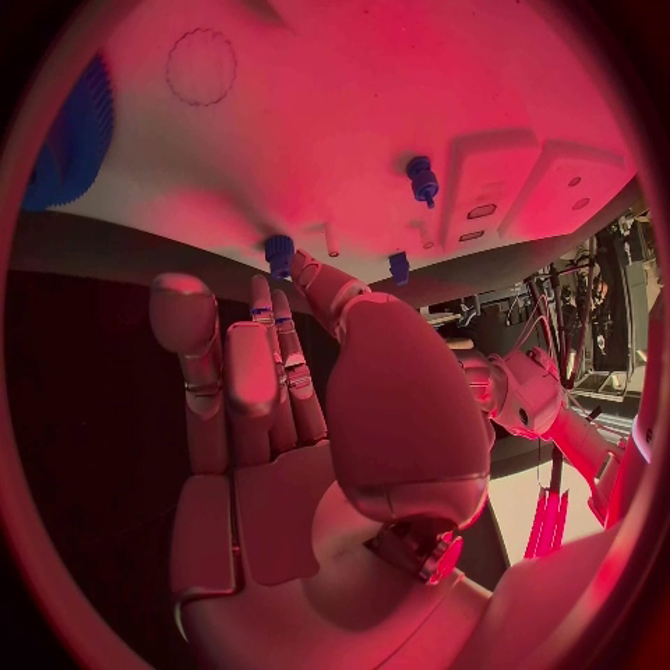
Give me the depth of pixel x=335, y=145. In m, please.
0.07 m.
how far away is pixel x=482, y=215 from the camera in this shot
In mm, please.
107 mm.
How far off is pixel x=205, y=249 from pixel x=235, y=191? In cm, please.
5 cm.
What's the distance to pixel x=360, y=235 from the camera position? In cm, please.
14 cm.
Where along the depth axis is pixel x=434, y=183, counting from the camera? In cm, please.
7 cm.
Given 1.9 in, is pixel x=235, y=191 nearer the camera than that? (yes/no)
No.
